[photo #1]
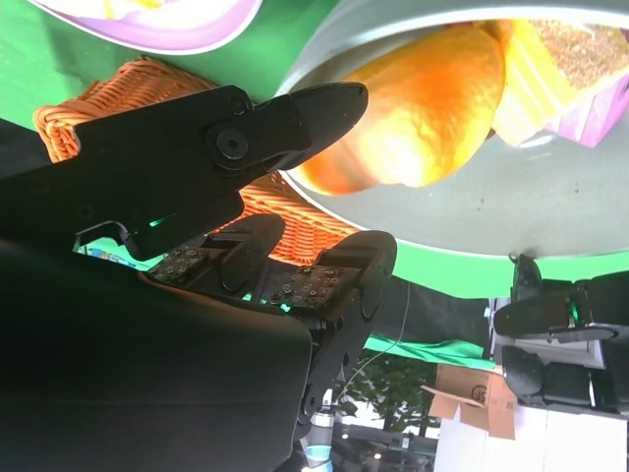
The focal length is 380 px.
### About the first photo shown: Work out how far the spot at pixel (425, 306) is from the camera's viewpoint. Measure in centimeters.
~111cm.

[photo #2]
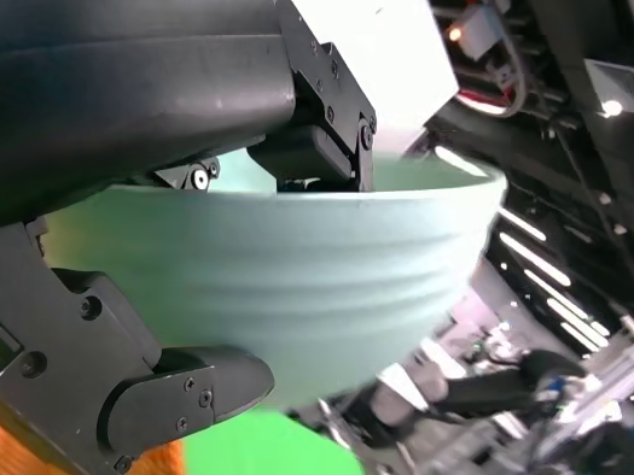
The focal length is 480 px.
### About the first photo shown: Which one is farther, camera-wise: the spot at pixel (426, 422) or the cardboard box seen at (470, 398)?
The spot at pixel (426, 422).

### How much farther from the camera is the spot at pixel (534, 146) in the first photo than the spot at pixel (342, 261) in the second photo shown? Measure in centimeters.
11cm.

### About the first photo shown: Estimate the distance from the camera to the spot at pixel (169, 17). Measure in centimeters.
~24cm.

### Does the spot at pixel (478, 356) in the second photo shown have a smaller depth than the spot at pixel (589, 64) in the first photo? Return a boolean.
False

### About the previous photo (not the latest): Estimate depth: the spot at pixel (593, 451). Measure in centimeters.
~172cm.

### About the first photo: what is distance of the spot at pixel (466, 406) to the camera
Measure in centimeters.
~215cm.

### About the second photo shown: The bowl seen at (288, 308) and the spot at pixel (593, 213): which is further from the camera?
The spot at pixel (593, 213).

